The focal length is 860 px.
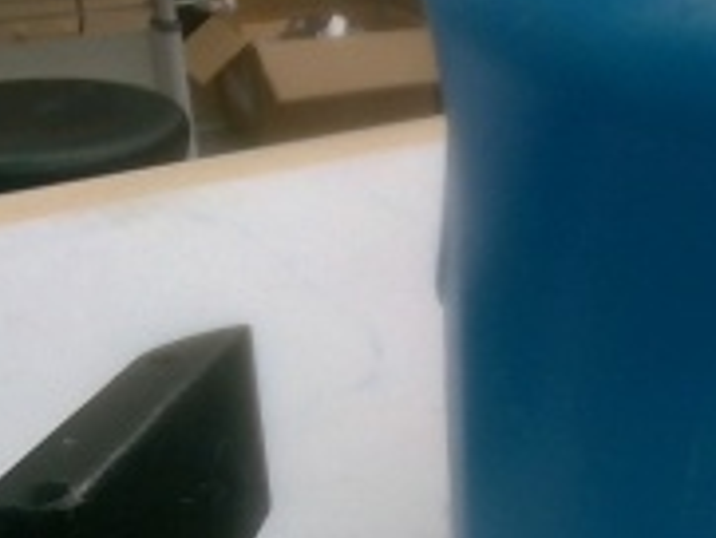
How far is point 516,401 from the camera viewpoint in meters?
0.071

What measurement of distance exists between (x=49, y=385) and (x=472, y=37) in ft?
0.872

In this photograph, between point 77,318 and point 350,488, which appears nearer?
point 350,488

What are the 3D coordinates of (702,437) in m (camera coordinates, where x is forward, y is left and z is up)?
(0.063, -0.027, -0.013)

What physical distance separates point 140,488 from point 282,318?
0.261m

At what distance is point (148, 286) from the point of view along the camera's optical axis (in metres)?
0.364

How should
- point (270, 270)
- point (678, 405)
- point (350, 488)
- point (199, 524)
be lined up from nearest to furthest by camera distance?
point (678, 405)
point (199, 524)
point (350, 488)
point (270, 270)

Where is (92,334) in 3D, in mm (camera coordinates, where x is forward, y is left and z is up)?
(331, 94, -25)

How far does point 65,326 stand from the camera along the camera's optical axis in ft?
1.108

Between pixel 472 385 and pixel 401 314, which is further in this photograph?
pixel 401 314

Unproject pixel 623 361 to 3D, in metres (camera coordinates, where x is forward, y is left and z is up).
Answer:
(0.063, -0.020, -0.007)

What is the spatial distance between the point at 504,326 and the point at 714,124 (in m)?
0.024

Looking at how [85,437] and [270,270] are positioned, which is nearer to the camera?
[85,437]

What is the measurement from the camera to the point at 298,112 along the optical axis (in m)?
2.378

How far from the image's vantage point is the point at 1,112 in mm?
1100

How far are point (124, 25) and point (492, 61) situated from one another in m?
2.137

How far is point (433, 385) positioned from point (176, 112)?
88.2 cm

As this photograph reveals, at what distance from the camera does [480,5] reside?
6.5 cm

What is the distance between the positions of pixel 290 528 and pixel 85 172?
81.4 cm

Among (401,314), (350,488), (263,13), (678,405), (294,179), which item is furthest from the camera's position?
(263,13)

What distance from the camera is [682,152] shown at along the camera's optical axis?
0.181ft

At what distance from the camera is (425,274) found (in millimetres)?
367

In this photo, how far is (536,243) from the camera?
65 mm
